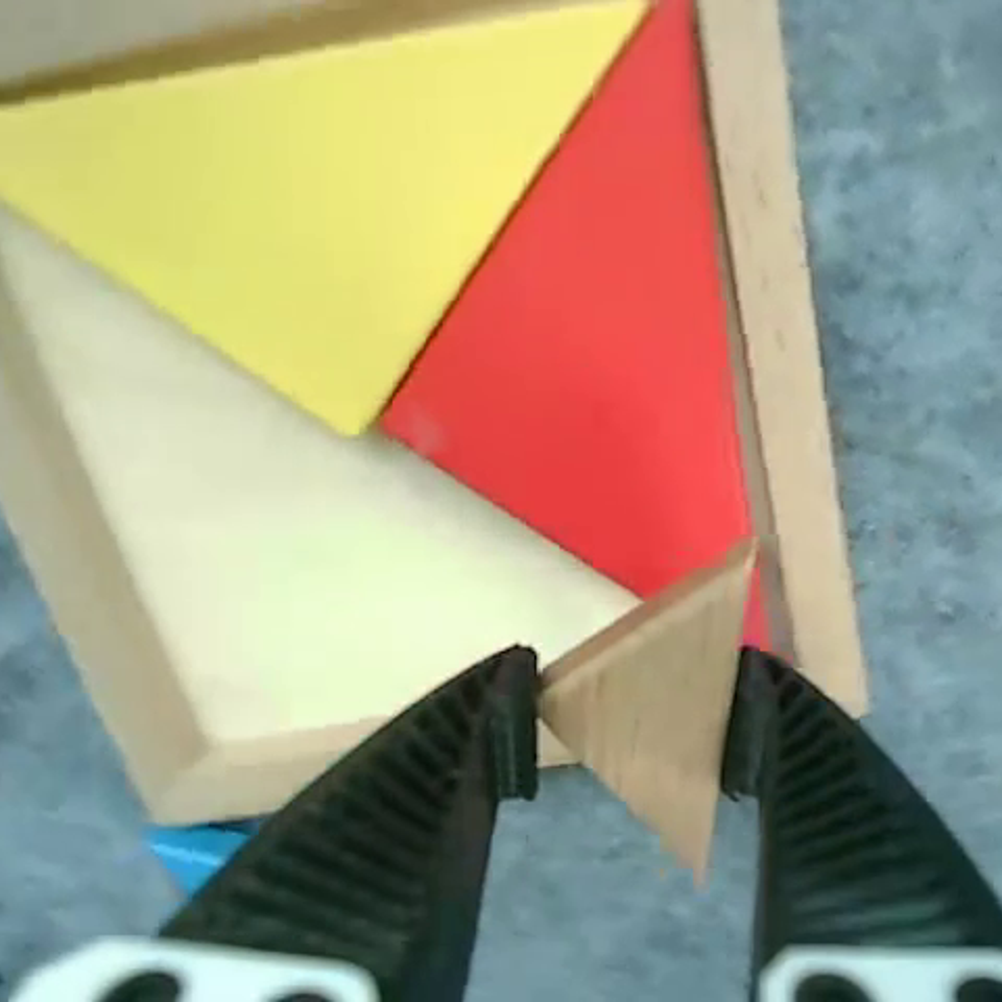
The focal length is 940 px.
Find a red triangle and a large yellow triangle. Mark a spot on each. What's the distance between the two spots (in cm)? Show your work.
Red triangle: at (573, 387), depth ≈ 12.5 cm
Large yellow triangle: at (299, 197), depth ≈ 12.0 cm
Offset across the image ≈ 4.2 cm
Depth offset = 12.5 − 12.0 = 0.5 cm
Straight-line distance = √(offset across the image² + depth offset²) = √(4.2² + 0.5²) = 4.2 cm
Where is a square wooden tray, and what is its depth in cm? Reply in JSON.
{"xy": [777, 358], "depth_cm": 12.2}
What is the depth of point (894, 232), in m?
0.124
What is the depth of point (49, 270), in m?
0.133
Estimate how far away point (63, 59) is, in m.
0.125
